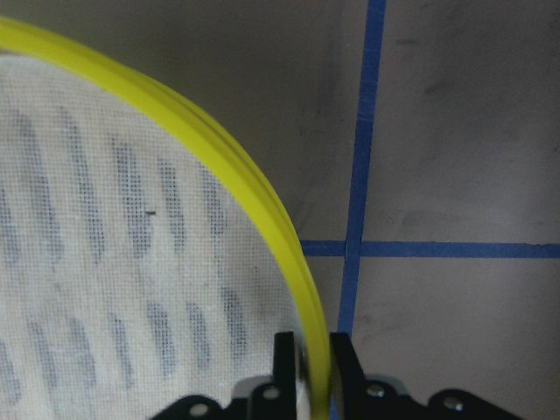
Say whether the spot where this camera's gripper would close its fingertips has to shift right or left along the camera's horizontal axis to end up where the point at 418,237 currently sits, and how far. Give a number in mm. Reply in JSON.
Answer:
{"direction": "right", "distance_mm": 72}

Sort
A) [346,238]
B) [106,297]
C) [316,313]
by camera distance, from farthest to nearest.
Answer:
[346,238], [106,297], [316,313]

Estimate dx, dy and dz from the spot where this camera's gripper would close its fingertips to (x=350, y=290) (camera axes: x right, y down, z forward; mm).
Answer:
(30, -8, 93)

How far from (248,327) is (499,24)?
21.6cm

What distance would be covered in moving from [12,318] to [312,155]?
15.9cm

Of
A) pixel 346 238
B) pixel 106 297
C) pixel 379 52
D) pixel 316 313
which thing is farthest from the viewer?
pixel 346 238

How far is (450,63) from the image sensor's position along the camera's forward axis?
0.230 m

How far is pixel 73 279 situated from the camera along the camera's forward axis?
0.459ft

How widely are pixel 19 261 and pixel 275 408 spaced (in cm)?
9.8

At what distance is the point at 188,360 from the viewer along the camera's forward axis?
5.99 inches

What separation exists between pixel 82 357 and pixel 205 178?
0.080m

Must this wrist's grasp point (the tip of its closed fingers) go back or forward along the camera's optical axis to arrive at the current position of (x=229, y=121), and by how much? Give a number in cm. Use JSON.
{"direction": "forward", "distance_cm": 6.0}

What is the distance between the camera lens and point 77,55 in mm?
100

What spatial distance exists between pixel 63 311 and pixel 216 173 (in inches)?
3.18

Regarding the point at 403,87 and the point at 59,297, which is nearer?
the point at 59,297

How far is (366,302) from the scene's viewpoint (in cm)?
25.6

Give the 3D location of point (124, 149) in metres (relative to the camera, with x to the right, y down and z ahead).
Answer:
(-0.052, -0.019, 0.132)

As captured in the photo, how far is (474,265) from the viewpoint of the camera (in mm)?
261

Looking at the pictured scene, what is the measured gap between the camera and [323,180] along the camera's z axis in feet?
0.770

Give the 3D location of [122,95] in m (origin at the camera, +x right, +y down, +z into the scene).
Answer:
(-0.042, -0.029, 0.104)

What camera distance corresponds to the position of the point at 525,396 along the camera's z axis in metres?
0.291

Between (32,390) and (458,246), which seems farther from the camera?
(458,246)

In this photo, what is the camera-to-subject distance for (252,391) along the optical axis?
0.115 metres

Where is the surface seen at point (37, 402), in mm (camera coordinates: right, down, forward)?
(-92, 72, 148)

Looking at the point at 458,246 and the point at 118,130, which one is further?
the point at 458,246

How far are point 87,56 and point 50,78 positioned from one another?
0.097 feet

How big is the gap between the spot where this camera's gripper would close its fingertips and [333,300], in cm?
9.5
